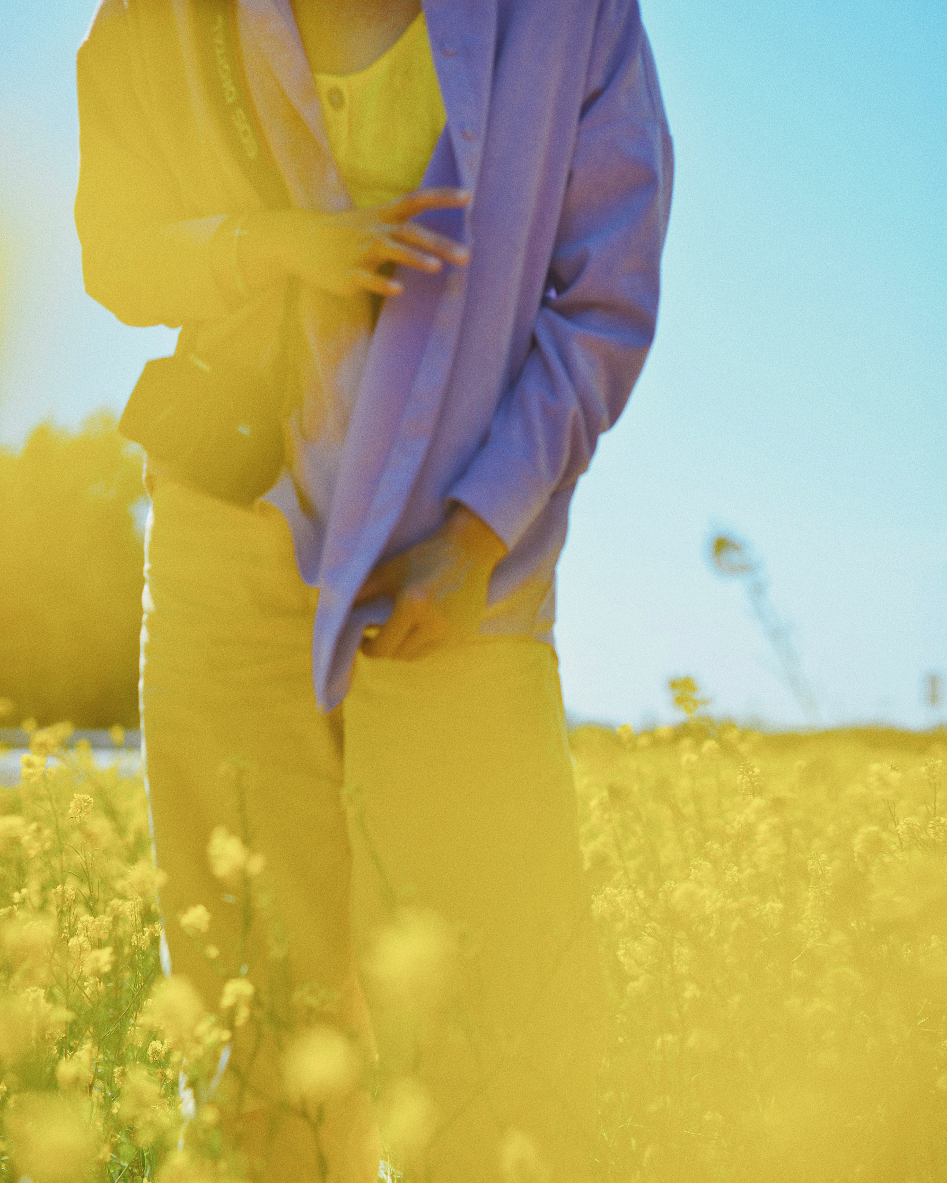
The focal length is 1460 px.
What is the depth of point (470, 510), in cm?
126.0
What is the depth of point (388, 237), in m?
1.260
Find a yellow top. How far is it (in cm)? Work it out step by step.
Location: (386, 118)
Opposite edges: (360, 208), (421, 12)
Size in the image = √((421 - 360)² + (208 - 12)²) = 205 px
Physical size ≈ 19.2 cm
Depth = focal length × physical size / size in the image = 1460 × 19.2 / 205 = 136.7 cm
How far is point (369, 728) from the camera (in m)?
1.296
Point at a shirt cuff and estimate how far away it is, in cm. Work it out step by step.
Location: (502, 492)
Opposite edges: (472, 460), (531, 524)
Size in the image = √((531 - 472)² + (524 - 460)²) = 87 px
Physical size ≈ 7.5 cm
Depth = focal length × physical size / size in the image = 1460 × 7.5 / 87 = 125.9 cm
